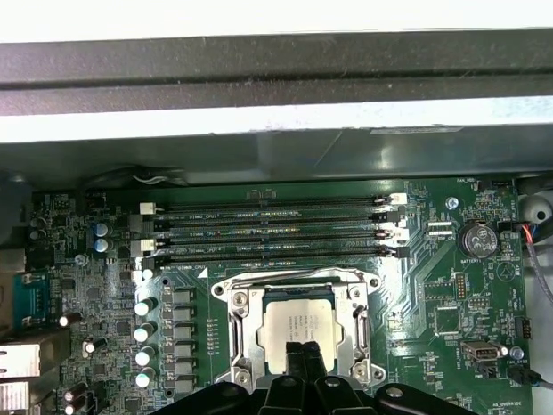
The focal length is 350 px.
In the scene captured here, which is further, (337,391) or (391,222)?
(391,222)

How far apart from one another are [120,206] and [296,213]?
107 mm

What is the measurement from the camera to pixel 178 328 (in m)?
0.20

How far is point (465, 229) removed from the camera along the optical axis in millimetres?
215

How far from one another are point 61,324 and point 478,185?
26.2 centimetres

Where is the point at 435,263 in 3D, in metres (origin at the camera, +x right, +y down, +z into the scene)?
(0.099, 0.035, 0.217)

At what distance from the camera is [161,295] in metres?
0.21

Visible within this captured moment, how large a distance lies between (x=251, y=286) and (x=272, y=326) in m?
0.03

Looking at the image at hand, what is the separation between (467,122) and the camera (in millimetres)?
69

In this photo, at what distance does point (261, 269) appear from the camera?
21.2 centimetres

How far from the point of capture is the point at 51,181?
0.18m

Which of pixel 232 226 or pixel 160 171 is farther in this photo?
pixel 232 226

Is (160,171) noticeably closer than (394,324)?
Yes

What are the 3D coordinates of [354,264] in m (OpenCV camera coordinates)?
(0.048, 0.035, 0.214)

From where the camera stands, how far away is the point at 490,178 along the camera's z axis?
0.726 feet

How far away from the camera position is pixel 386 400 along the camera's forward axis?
102 millimetres

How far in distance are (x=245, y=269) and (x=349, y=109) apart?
0.518ft

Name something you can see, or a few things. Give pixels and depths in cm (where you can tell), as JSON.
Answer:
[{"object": "cpu cover", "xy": [236, 325], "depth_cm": 20.6}, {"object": "thin wire lever", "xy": [287, 274]}, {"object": "coin battery", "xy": [478, 239], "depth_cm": 21.2}]
